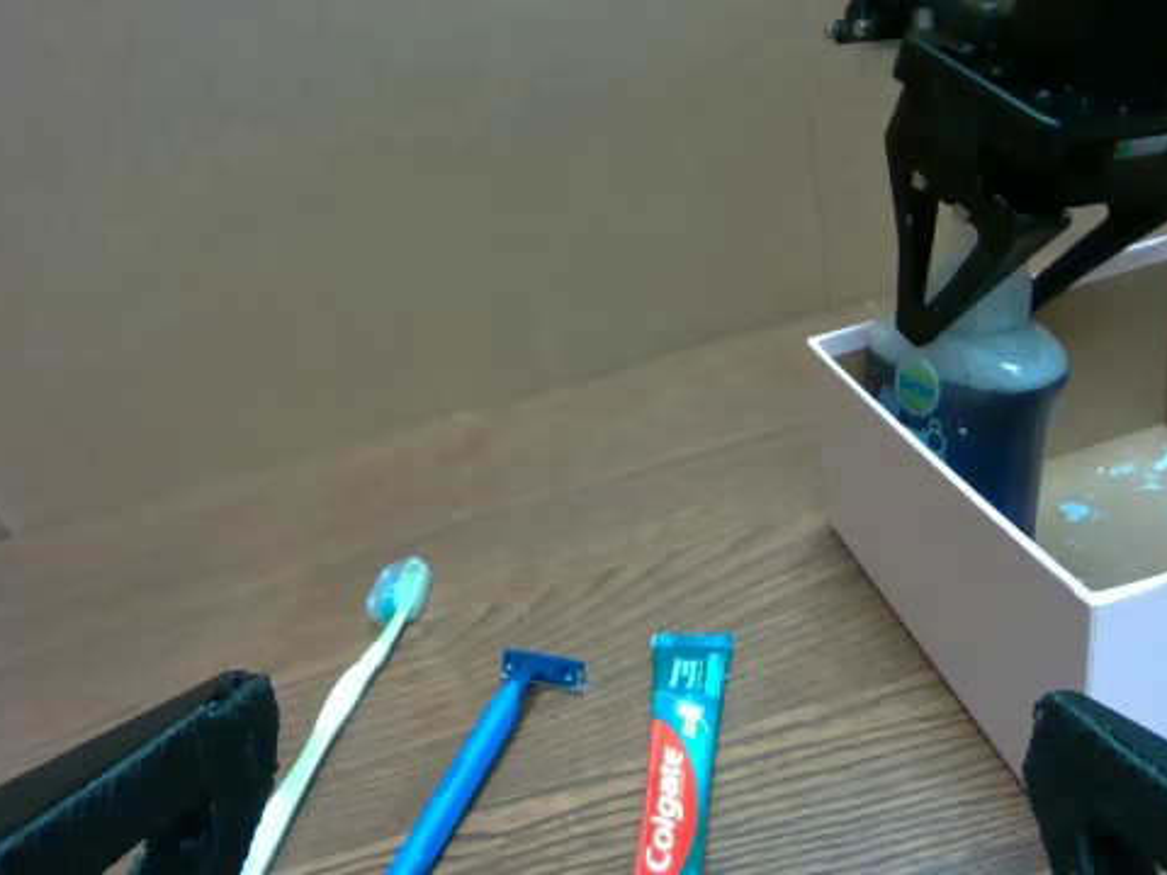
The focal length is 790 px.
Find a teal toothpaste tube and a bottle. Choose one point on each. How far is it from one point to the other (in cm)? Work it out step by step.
Teal toothpaste tube: pixel (691, 657), depth: about 33.2 cm
Bottle: pixel (968, 390), depth: about 27.8 cm
Offset across the image: about 14.5 cm
Depth offset = 33.2 - 27.8 = 5.4 cm
Total distance = sqrt(offset across the image^2 + depth offset^2) = sqrt(14.5^2 + 5.4^2) = 15.5 cm
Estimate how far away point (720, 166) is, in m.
0.563
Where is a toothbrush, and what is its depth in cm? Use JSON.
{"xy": [395, 599], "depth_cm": 40.9}
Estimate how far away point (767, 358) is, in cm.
58.3
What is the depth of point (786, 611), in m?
0.354
